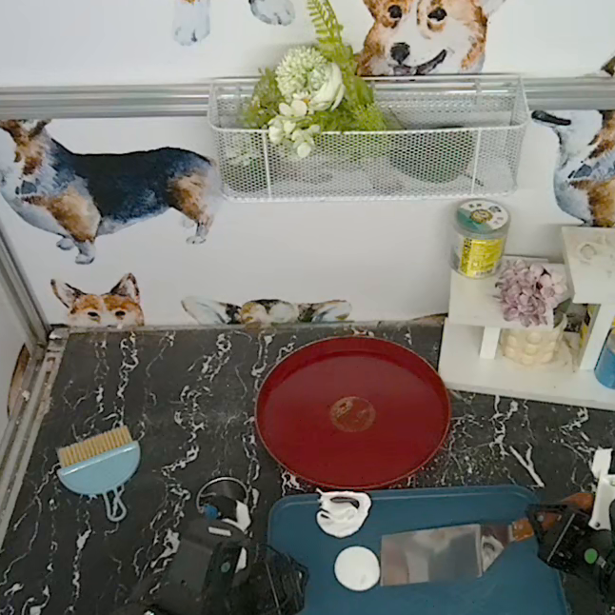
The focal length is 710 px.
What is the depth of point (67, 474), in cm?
104.2
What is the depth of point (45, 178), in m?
1.049
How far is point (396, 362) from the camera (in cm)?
119.5
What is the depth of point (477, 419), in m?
1.114
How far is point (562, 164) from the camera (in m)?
1.056
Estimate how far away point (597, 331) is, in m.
1.082
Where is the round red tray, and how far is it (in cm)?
(352, 411), 111.9 cm
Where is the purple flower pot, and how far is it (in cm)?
(534, 297), 96.7 cm
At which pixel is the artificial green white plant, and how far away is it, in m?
(309, 89), 0.807 m
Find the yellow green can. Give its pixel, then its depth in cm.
(480, 228), 102.5 cm
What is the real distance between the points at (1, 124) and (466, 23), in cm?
64.0
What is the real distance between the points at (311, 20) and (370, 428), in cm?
56.8
